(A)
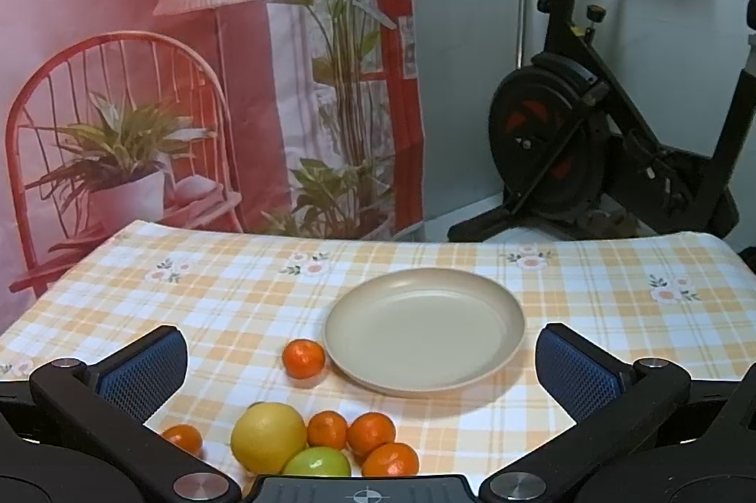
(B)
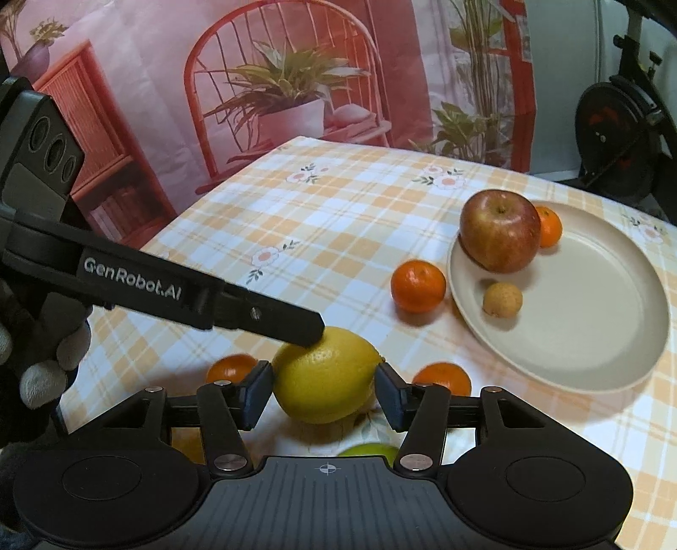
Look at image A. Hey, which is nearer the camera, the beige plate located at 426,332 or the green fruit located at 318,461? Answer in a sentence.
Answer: Of the beige plate located at 426,332 and the green fruit located at 318,461, nearest the camera position is the green fruit.
